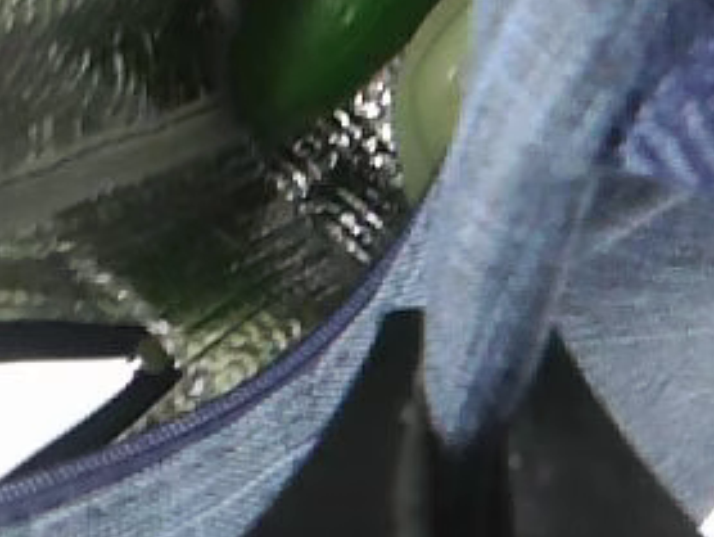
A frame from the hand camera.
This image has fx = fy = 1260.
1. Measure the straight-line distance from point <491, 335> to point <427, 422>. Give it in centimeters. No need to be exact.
1 cm
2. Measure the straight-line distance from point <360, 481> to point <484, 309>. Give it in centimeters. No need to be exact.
2 cm
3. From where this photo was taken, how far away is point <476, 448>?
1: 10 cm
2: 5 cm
1
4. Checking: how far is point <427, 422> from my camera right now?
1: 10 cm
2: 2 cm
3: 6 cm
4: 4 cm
1
